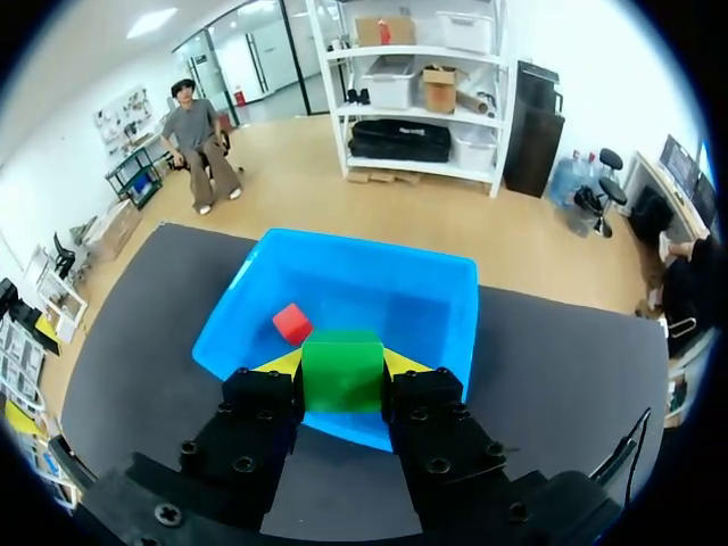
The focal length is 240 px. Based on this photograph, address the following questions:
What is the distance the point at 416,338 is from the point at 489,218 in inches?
54.01

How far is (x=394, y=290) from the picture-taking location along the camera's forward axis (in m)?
0.264

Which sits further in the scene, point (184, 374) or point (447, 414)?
point (184, 374)

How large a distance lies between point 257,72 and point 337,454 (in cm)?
403.9

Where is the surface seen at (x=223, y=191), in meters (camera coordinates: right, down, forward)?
(-1.115, -0.641, 1.832)

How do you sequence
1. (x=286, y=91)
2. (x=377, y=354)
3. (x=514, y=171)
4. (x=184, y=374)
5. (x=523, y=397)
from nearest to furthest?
(x=377, y=354) → (x=523, y=397) → (x=184, y=374) → (x=514, y=171) → (x=286, y=91)

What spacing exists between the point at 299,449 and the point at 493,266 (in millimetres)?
1220

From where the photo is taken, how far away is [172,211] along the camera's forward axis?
2.011m

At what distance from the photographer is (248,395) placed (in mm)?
66

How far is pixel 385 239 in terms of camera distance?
132.1cm

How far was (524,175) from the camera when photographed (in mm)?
1297

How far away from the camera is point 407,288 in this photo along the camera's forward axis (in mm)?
254

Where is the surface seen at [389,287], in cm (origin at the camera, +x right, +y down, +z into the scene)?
(4.3, 2.5, 26.4)

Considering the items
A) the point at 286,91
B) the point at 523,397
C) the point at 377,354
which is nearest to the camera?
the point at 377,354

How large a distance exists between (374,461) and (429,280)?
0.611 feet

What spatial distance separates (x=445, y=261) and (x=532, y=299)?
0.152m

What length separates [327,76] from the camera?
3.804 feet

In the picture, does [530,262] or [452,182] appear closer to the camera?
[530,262]

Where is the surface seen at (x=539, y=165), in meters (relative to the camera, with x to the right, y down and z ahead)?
(1.300, -0.686, 1.173)

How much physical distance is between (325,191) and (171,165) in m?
3.198

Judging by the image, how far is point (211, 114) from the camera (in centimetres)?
158.7

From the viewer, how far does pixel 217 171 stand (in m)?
1.707

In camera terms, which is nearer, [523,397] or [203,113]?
[523,397]
